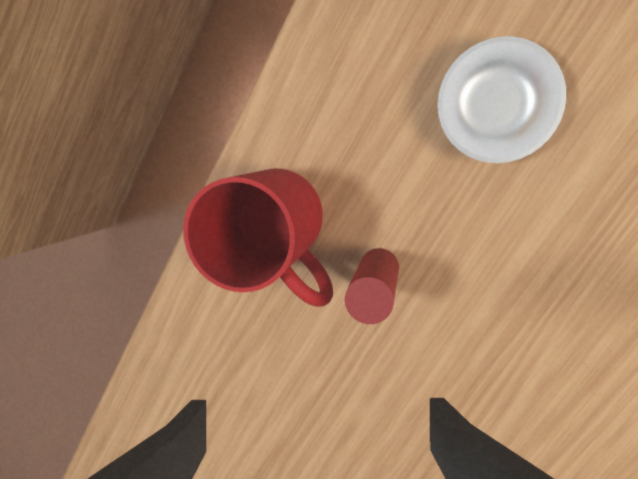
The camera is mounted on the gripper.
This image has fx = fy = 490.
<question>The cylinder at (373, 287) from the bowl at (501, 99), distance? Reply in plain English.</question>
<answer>Roughly 15.9 cm in a straight line.</answer>
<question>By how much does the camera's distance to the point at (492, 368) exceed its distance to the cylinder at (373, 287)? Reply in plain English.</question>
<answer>Depth difference is 7.9 cm.</answer>
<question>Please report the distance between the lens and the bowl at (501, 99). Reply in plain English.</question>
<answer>It's 33.4 cm away.</answer>
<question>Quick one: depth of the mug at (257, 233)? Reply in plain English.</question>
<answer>Close to 38.8 cm.</answer>
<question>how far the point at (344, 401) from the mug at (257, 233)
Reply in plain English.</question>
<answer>Looks like 15.8 cm.</answer>
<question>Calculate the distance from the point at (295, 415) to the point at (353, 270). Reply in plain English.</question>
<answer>That's roughly 13.9 cm.</answer>
